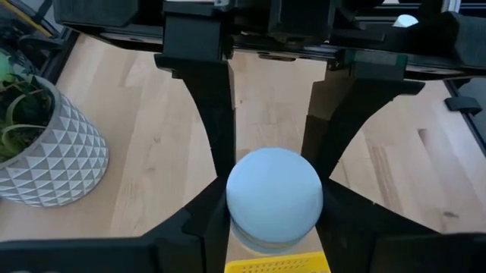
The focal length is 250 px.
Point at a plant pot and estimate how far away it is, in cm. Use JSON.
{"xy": [55, 171], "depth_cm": 27.5}
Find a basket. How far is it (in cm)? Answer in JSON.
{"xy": [307, 262], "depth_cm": 26.7}
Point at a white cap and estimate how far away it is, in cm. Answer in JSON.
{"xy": [274, 186], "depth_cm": 8.8}
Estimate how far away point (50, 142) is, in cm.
25.5
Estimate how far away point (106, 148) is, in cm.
36.9
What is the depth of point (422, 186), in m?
0.359
